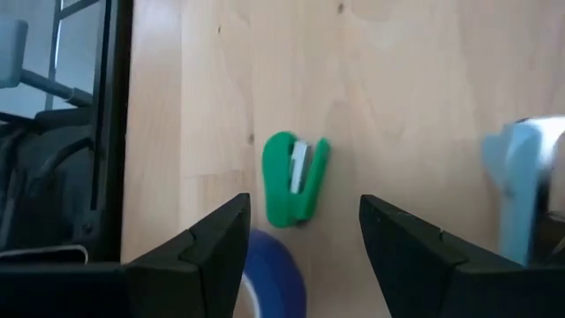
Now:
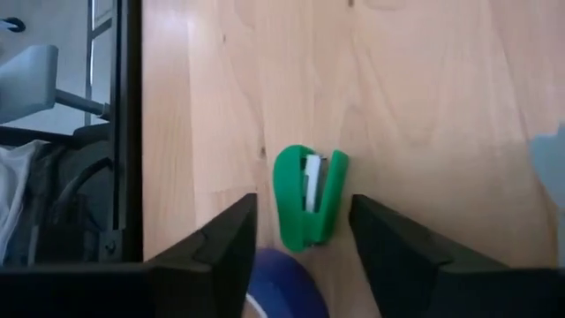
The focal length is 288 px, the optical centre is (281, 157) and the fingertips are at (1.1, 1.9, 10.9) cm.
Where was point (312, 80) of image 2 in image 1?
[301, 76]
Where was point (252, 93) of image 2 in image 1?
[244, 83]
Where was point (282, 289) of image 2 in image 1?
[266, 262]
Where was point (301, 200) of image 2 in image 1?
[287, 182]
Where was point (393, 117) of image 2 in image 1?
[372, 113]
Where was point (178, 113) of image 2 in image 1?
[168, 100]
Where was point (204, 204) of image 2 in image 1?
[190, 187]
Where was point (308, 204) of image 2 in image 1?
[293, 186]
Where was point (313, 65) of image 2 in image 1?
[303, 63]
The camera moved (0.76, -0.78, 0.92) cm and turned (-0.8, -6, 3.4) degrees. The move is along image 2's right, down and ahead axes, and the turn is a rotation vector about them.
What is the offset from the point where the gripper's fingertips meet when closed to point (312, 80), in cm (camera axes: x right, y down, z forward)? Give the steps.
In image 1: (301, 76)
Lens distortion: small
Corrected for the turn = (301, 76) rotated by (0.8, 6, -3.4) degrees = (327, 69)
Parallax in x = 327 - 312 = 15 px
Pixels from centre = 327 - 281 = 46 px
Depth = (focal length × move right - pixels from centre × move ahead) / parallax = (288 × 0.76 - 46 × 0.92) / 15 = (218.88 - 42.32) / 15 = 176.56 / 15 = 11.8 cm
Right of the camera = (x - centre x) × depth / focal length = (312 - 281) × 11.8 / 288 = 1.3 cm
Down from the camera = (y - centre y) × depth / focal length = (80 - 157) × 11.8 / 288 = -3.2 cm
From the fingertips = (right, down, depth) - fingertips = (1.3, -3.2, 11.8) - (1.1, 1.9, 10.9) = (0.2, -5.1, 0.9) cm
Between the fingers? no
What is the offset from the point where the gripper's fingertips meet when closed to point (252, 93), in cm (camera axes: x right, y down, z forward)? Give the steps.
In image 1: (244, 83)
Lens distortion: small
Corrected for the turn = (244, 83) rotated by (0.8, 6, -3.4) degrees = (270, 81)
Parallax in x = 270 - 252 = 18 px
Pixels from centre = 270 - 281 = -11 px
Depth = (focal length × move right - pixels from centre × move ahead) / parallax = (288 × 0.76 - (-11) × 0.92) / 18 = (218.88 - (-10.12)) / 18 = 229 / 18 = 12.7 cm
Right of the camera = (x - centre x) × depth / focal length = (252 - 281) × 12.7 / 288 = -1.3 cm
Down from the camera = (y - centre y) × depth / focal length = (93 - 157) × 12.7 / 288 = -2.8 cm
From the fingertips = (right, down, depth) - fingertips = (-1.3, -2.8, 12.7) - (1.1, 1.9, 10.9) = (-2.4, -4.7, 1.8) cm
Between the fingers? no
